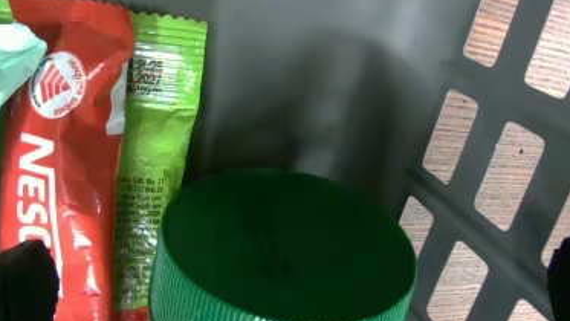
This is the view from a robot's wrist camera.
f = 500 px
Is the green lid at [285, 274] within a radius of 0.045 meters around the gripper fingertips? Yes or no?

Yes.

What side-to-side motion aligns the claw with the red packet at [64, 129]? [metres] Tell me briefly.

0.054 meters to the left.

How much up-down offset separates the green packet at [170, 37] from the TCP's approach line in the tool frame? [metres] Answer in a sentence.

Move 0.027 meters up.

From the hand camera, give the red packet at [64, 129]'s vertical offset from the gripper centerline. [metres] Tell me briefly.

Estimate: 0.015 meters up.

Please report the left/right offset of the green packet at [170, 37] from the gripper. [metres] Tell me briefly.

Just about 0.035 meters to the left.

